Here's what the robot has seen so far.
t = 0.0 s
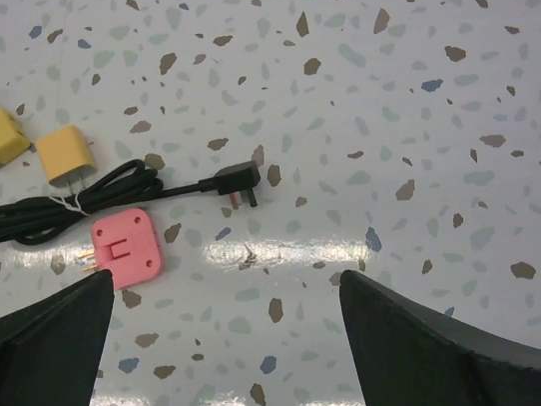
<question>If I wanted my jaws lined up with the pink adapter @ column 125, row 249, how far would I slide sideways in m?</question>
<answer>left 0.089 m</answer>
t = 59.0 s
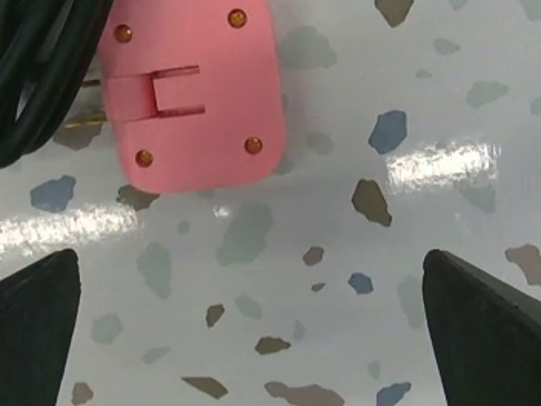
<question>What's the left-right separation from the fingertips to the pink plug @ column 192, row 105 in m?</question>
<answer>left 0.019 m</answer>
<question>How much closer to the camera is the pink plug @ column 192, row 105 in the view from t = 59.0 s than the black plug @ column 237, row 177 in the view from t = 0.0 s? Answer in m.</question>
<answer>0.130 m</answer>
